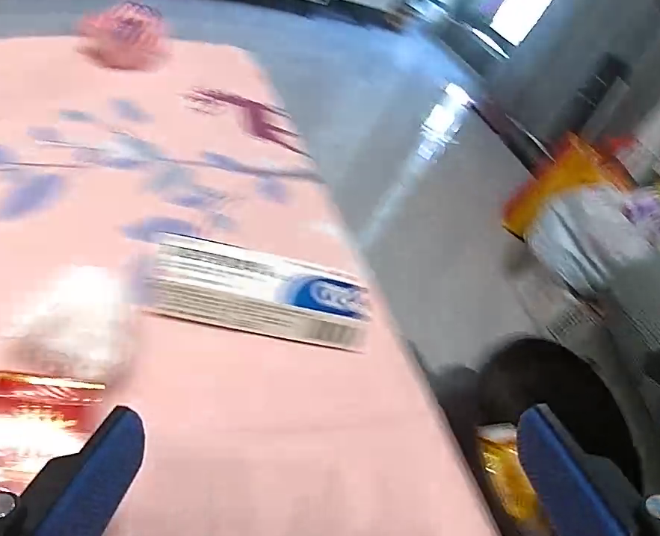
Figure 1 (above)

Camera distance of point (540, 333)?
Approximately 109.2 cm
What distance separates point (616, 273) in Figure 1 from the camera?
Approximately 72.0 cm
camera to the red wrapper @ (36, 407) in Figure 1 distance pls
Approximately 17.4 cm
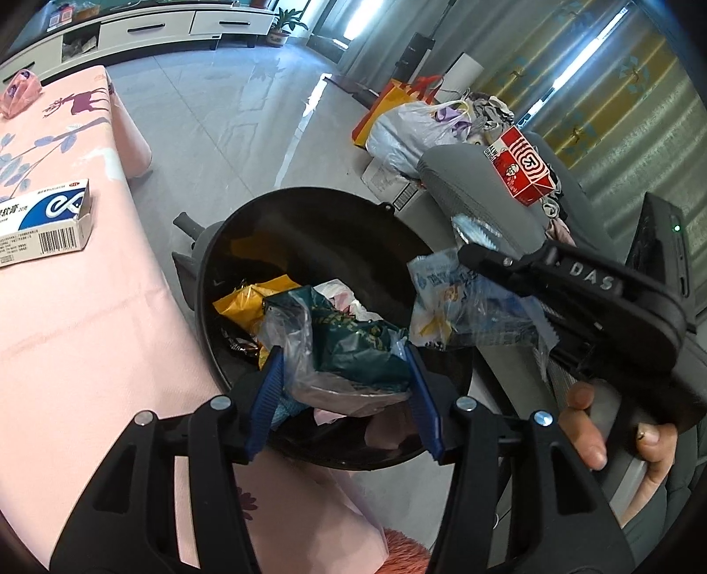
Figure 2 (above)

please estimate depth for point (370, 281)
Approximately 30.2 cm
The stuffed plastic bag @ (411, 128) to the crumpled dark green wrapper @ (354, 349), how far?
Approximately 85.2 cm
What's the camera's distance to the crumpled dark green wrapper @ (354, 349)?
Approximately 10.2 cm
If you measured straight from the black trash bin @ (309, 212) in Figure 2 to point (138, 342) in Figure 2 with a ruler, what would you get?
Approximately 17.4 cm
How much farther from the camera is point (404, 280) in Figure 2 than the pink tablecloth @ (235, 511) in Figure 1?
7.7 cm
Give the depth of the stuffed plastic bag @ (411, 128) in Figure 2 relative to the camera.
Approximately 74.2 cm
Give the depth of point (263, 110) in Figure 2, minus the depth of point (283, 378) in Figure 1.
71.1 cm
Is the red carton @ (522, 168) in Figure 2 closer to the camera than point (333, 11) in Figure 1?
Yes
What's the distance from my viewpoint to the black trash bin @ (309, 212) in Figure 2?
Approximately 23.5 cm
